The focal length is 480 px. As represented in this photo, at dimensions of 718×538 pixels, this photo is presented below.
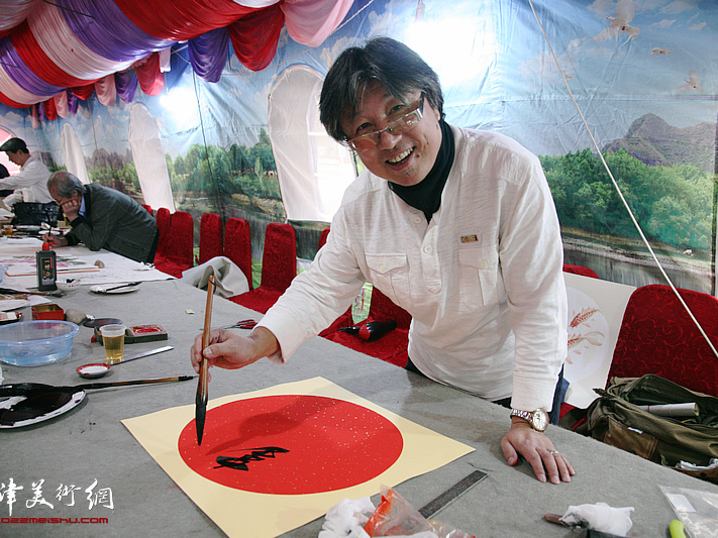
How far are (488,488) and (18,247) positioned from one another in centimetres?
416

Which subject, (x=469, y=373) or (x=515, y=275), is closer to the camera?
(x=515, y=275)

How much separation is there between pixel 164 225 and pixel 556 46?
176 inches

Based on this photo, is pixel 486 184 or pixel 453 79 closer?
pixel 486 184

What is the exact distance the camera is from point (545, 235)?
102cm

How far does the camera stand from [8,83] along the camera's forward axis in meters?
7.96

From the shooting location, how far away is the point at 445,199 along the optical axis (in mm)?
1144

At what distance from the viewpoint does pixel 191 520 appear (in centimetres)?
71

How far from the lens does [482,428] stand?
1.02m

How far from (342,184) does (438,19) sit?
1574 millimetres

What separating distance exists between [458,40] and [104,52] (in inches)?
168

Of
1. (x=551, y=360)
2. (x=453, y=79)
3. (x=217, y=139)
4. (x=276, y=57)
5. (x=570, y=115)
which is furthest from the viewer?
(x=217, y=139)

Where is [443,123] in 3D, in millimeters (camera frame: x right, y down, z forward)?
(201, -343, 1135)

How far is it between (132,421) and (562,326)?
3.13ft

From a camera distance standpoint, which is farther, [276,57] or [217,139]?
[217,139]

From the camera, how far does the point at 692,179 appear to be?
76.2 inches

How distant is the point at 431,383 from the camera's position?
1.27 m

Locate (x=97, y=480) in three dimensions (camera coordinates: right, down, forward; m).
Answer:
(-0.44, 0.36, 0.81)

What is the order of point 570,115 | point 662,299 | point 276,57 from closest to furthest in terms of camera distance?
point 662,299 → point 570,115 → point 276,57

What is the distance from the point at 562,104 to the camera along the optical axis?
229 cm

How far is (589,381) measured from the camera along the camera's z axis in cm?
220

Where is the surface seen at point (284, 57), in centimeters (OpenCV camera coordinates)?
(-61, -175, 396)

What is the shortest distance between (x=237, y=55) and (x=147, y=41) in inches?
40.9
